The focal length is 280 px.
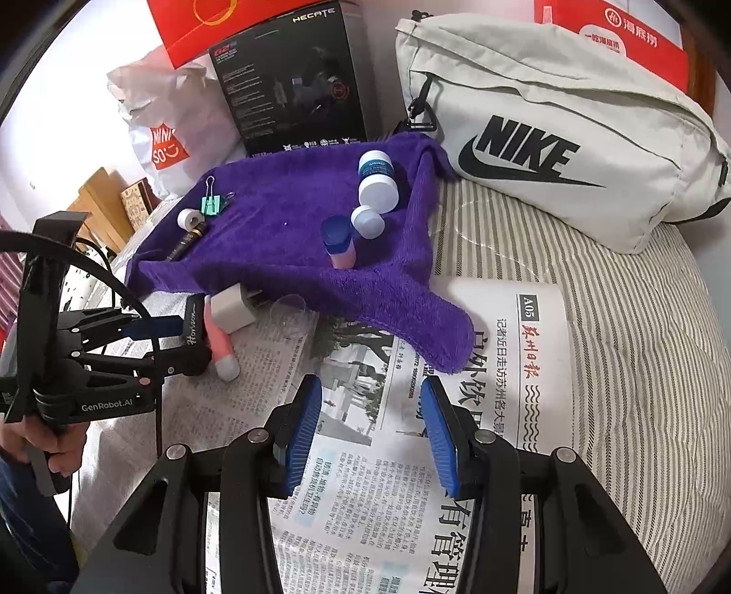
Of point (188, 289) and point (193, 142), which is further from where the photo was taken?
point (193, 142)

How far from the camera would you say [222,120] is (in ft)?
1.07

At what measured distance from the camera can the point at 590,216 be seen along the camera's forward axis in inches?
7.34

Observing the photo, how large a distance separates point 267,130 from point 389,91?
0.20 m

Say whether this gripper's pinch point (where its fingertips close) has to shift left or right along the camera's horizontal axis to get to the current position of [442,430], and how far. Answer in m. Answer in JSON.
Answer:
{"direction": "right", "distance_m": 0.022}

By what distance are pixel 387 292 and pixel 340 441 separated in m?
0.09

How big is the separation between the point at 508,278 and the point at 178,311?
0.981ft

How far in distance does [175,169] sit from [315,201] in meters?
0.30

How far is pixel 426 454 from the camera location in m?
0.14

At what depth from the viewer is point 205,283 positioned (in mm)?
215

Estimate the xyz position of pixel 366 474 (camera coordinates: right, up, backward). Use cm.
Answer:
(-0.3, -8.7, -13.4)

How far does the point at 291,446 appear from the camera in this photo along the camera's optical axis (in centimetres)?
7.4

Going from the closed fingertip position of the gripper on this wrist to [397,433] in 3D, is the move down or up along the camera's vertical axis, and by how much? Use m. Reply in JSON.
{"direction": "down", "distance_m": 0.031}

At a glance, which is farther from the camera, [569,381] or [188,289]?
[188,289]

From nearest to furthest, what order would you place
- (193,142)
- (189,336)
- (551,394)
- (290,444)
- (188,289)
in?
(290,444)
(551,394)
(189,336)
(188,289)
(193,142)

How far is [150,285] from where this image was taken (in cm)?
25.4

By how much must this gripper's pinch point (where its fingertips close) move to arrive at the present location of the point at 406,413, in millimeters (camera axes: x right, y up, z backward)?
(19, -21, -22)

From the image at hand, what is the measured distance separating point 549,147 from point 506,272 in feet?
0.39

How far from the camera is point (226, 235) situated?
0.911ft

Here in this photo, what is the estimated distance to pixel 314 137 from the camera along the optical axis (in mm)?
352

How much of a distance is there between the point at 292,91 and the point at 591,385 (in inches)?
18.10

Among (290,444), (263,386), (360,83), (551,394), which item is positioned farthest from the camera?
(360,83)

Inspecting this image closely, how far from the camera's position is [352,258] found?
8.08 inches

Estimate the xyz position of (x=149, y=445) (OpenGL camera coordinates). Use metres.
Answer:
(-0.177, -0.105, -0.151)

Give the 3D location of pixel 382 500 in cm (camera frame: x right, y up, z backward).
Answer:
(0.5, -9.8, -12.3)

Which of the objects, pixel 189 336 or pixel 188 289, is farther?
pixel 188 289

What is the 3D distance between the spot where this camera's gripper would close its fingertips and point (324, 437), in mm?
50
